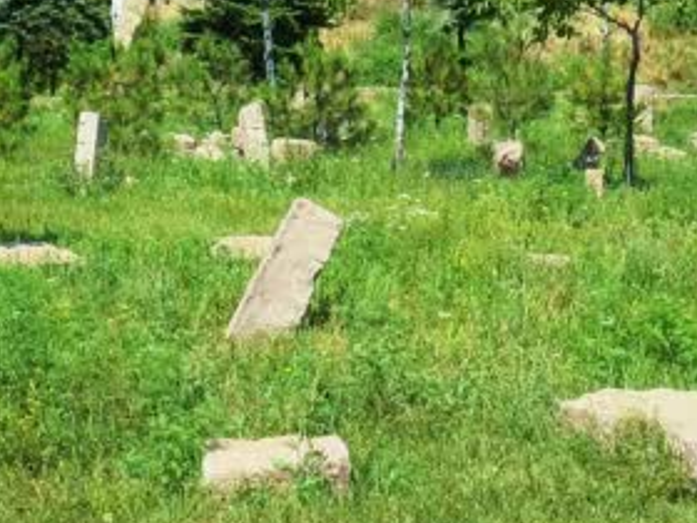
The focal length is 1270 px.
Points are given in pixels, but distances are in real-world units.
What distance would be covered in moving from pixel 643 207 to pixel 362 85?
78.7ft

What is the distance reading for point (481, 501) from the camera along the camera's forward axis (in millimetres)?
6034

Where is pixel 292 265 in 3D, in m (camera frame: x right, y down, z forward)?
(-0.42, 0.03, 9.49)

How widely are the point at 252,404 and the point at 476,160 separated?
15468mm

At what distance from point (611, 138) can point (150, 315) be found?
16.1m

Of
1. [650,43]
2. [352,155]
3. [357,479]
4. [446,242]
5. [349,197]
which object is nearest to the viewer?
[357,479]

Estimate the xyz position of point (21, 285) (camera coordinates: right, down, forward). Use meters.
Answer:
(-2.24, 0.16, 8.57)

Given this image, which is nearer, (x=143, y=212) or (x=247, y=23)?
(x=143, y=212)

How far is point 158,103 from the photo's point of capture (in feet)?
81.1

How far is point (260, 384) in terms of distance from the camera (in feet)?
25.3

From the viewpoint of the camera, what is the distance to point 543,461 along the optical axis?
259 inches

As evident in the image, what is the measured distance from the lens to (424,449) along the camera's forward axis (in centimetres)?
673

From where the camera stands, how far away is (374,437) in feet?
22.5

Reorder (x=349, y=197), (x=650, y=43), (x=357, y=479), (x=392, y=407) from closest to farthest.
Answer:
1. (x=357, y=479)
2. (x=392, y=407)
3. (x=349, y=197)
4. (x=650, y=43)

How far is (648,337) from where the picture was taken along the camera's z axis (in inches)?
340

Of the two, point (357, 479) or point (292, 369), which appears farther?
point (292, 369)

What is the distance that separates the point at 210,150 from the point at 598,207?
8366mm

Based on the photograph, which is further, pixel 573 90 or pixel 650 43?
pixel 650 43

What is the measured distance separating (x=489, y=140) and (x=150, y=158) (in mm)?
7047

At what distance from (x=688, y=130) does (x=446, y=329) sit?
2090cm

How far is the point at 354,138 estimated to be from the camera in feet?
80.4

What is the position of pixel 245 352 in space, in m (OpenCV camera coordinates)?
(-0.70, 0.62, 8.60)

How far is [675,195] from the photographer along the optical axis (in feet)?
55.4
